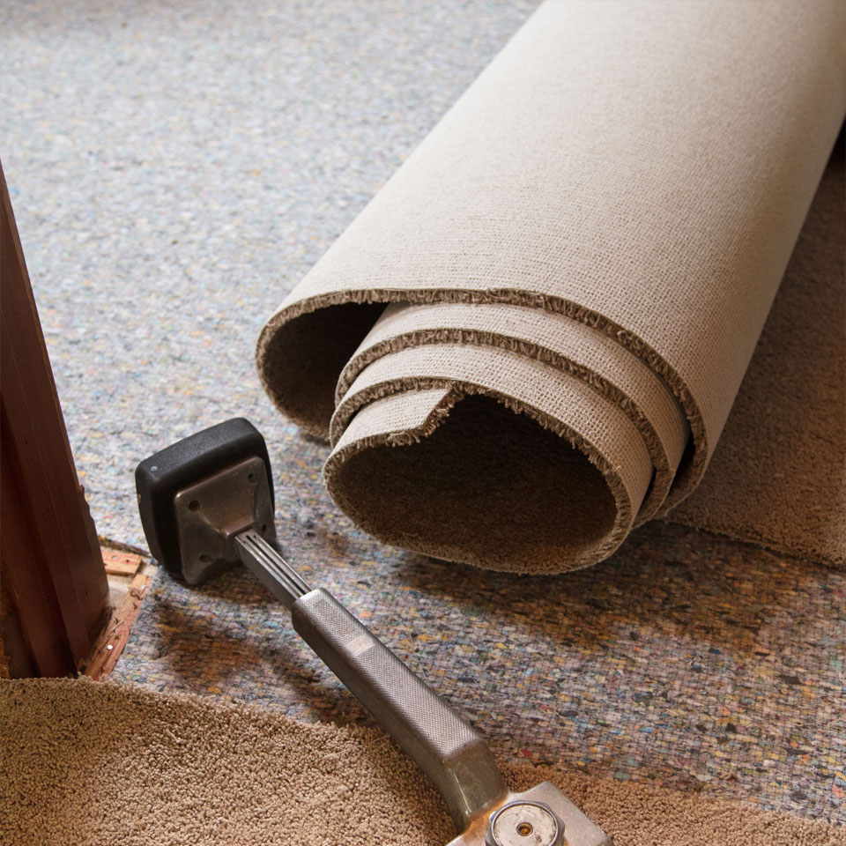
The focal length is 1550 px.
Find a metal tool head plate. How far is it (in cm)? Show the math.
Pixel: (221, 517)
Opposite edges: (182, 577), (262, 461)
Size in the image = √((262 - 182)² + (577 - 461)²) = 141 px
Physical size ≈ 11.6 cm
Depth = focal length × physical size / size in the image = 1550 × 11.6 / 141 = 127.5 cm
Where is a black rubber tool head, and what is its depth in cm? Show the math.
Pixel: (186, 475)
Opposite edges: (144, 533), (244, 419)
Size in the image = √((244 - 144)² + (533 - 419)²) = 152 px
Physical size ≈ 12.4 cm
Depth = focal length × physical size / size in the image = 1550 × 12.4 / 152 = 126.4 cm
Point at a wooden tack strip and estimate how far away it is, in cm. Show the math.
Pixel: (117, 630)
Opposite edges: (93, 679), (145, 574)
Size in the image = √((145 - 93)² + (679 - 574)²) = 117 px
Physical size ≈ 9.6 cm
Depth = focal length × physical size / size in the image = 1550 × 9.6 / 117 = 127.2 cm
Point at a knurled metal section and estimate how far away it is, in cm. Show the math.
Pixel: (382, 679)
Opposite edges: (300, 601), (460, 751)
Size in the image = √((460 - 300)² + (751 - 601)²) = 219 px
Physical size ≈ 16.2 cm
Depth = focal length × physical size / size in the image = 1550 × 16.2 / 219 = 114.7 cm
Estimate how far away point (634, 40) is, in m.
1.47
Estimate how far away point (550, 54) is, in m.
1.48
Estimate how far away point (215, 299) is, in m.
1.61
